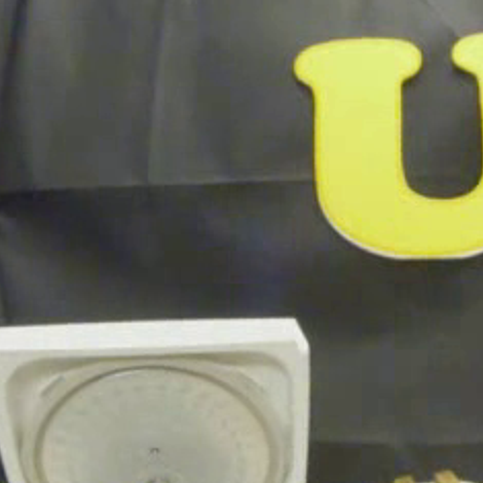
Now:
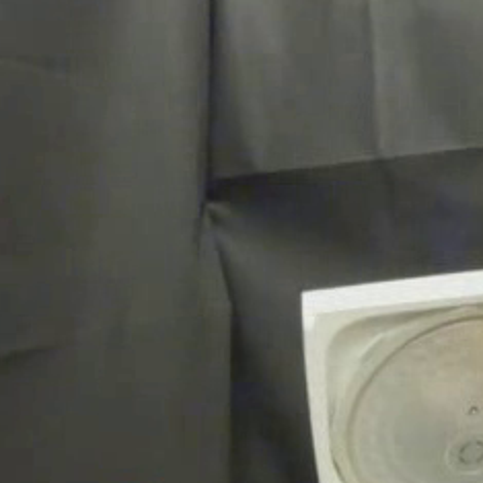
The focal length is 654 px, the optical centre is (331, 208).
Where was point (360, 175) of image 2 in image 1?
[128, 200]
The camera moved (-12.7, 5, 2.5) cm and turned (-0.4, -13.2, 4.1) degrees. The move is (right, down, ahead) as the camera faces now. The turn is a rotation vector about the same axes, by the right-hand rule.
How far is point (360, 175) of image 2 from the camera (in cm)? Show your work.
Match in image 1: (128, 200)
Lens distortion: too large to triangulate
Depth by eye ≈ 99.6 cm
